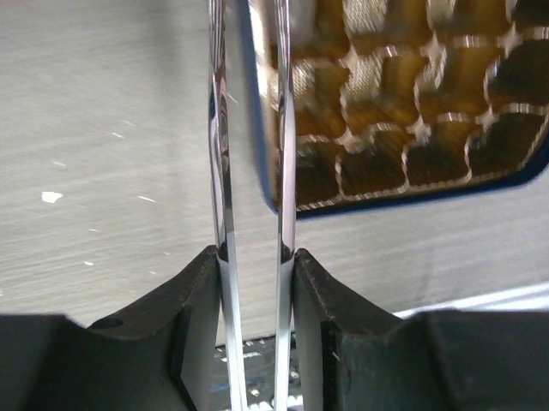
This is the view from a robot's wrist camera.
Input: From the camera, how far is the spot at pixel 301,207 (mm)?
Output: About 231mm.
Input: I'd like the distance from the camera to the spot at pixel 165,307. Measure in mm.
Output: About 84mm.
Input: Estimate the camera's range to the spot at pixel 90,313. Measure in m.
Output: About 0.314m.
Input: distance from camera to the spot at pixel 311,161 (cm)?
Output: About 24.1cm.
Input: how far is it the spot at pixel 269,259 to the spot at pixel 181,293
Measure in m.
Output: About 0.225m.
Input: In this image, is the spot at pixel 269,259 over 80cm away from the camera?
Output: No.
